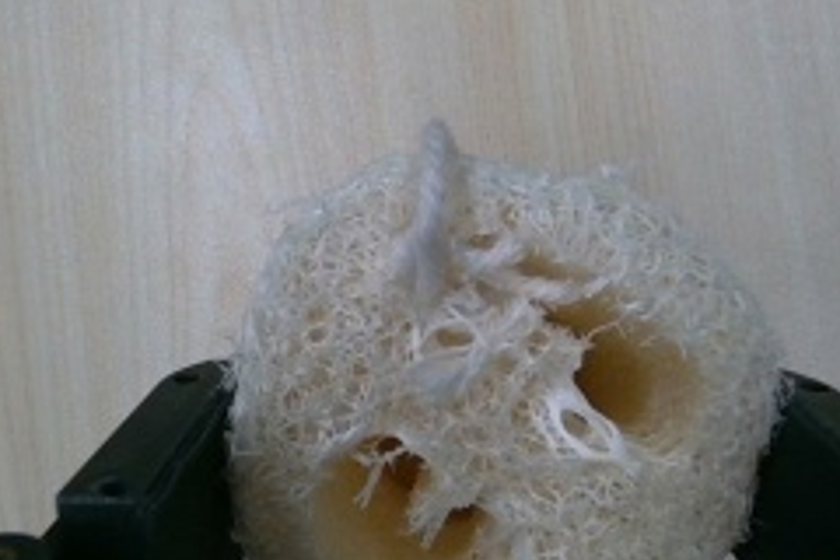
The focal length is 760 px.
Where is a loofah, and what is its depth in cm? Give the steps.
Pixel: (509, 355)
Edges: (235, 350), (748, 507)
Apparent span = √((748 - 235)² + (507 - 350)²) = 536 px
Real span ≈ 5.3 cm
Depth = focal length × real span / apparent span = 760 × 5.3 / 536 = 7.5 cm
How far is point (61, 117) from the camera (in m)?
0.17
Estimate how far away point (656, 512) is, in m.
0.07
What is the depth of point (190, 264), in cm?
16.7
